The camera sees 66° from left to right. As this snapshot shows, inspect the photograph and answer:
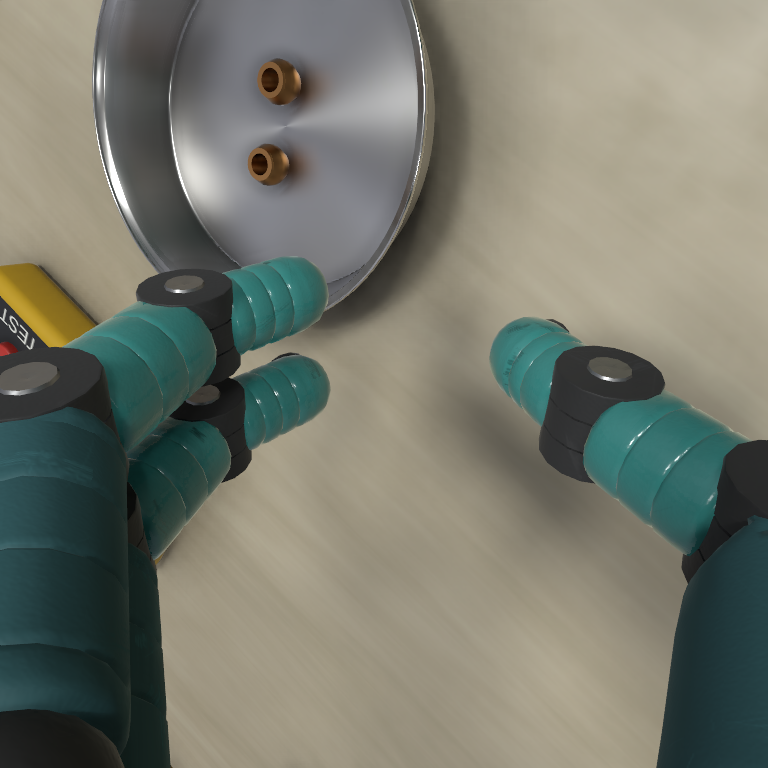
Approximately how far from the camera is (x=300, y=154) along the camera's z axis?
23.6cm

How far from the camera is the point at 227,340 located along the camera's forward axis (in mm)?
105

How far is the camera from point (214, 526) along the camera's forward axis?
345 millimetres

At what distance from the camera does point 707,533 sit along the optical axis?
3.29 inches

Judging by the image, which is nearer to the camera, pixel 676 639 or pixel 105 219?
pixel 676 639

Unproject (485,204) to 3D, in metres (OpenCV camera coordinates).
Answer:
(0.037, -0.066, 0.218)

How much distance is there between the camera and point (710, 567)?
7.1 cm

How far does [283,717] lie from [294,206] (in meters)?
0.304

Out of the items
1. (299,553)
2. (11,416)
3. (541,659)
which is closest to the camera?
(11,416)

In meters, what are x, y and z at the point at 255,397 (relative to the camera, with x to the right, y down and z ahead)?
(-0.026, 0.003, 0.119)

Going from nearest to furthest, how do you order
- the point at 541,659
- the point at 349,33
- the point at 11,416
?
1. the point at 11,416
2. the point at 349,33
3. the point at 541,659

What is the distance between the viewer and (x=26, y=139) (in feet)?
1.085

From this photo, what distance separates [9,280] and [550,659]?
0.342 metres

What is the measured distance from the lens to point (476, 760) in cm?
29.7

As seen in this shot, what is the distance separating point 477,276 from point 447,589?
146mm

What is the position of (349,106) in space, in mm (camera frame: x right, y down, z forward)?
(-13, -103, 220)

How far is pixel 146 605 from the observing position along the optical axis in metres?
0.079

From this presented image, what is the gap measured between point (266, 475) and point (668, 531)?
0.249m

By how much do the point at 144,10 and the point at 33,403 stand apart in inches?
8.88

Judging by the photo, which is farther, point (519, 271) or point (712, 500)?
point (519, 271)

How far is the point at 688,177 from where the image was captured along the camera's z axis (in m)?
0.185

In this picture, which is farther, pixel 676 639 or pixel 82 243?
pixel 82 243

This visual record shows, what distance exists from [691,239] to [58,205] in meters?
0.321
